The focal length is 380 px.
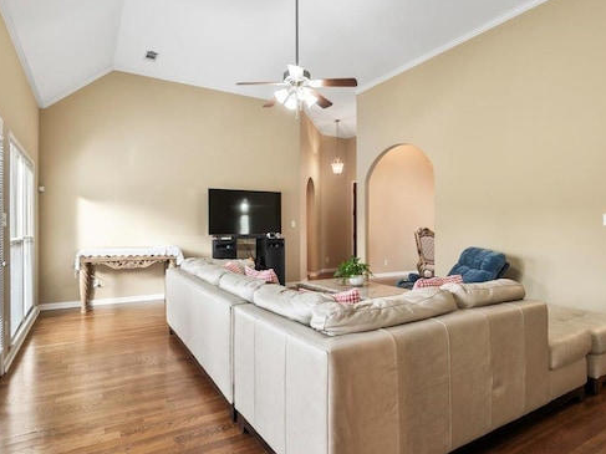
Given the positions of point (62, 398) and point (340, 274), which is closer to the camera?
point (62, 398)

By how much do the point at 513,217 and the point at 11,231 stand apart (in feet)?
17.6

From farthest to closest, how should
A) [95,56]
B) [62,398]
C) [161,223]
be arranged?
[161,223] → [95,56] → [62,398]

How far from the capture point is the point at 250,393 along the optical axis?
205 cm

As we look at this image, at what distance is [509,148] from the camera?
173 inches

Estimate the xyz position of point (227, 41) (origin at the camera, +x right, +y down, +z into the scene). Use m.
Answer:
(-1.01, -2.45, 4.91)

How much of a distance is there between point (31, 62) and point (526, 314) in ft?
16.9

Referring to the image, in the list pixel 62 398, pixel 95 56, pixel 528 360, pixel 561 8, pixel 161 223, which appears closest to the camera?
pixel 528 360

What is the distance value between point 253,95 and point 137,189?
2.66 meters

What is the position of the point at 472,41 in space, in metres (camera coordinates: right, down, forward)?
(2.12, -2.32, 4.74)

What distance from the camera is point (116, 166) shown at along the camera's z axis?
5.77 meters

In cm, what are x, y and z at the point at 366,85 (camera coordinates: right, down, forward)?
(106, -239, 633)

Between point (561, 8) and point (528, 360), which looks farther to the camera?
point (561, 8)

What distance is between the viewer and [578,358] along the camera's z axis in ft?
8.47

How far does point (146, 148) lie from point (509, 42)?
17.2 ft

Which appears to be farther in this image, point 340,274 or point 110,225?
point 110,225

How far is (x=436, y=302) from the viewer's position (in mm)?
1956

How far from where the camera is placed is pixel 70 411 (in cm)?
247

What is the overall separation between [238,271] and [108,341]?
1661 millimetres

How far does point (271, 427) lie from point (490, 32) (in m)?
4.88

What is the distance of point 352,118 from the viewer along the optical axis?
8257 millimetres

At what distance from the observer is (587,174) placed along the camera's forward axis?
12.4 ft

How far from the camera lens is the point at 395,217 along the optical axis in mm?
8562
